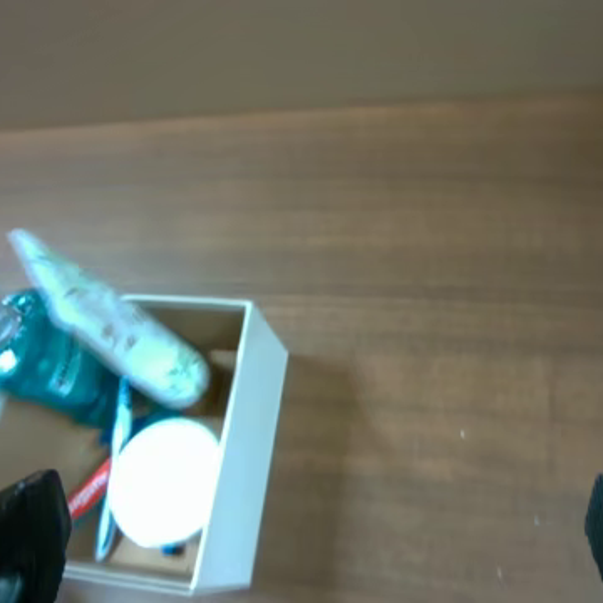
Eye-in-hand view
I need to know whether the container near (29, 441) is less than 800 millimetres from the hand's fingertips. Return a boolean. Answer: true
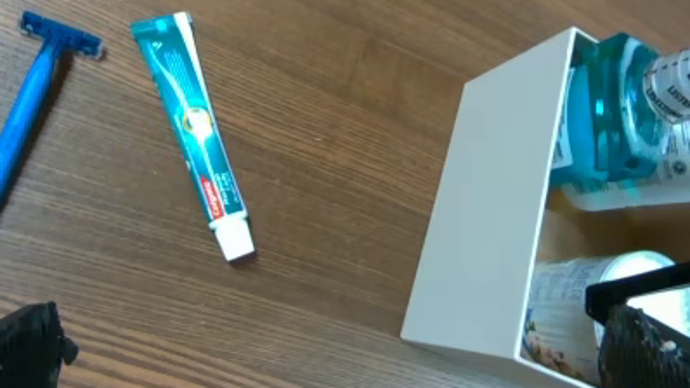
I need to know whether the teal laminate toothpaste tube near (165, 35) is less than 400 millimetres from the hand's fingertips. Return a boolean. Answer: true
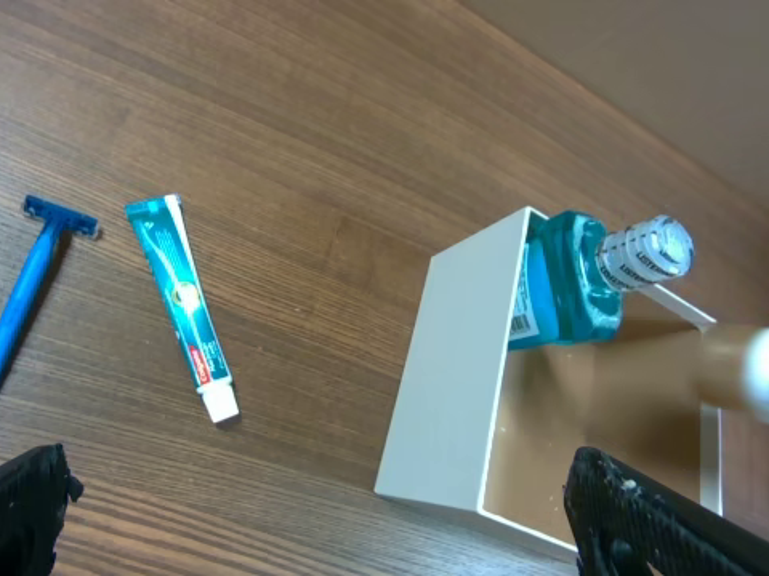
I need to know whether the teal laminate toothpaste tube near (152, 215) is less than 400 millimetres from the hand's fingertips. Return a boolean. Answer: true
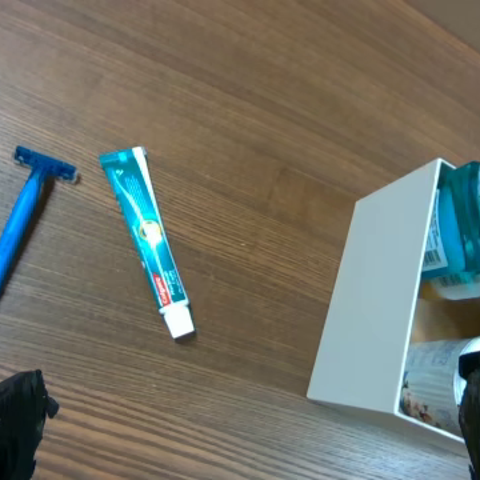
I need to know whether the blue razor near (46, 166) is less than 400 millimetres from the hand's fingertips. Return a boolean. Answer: true
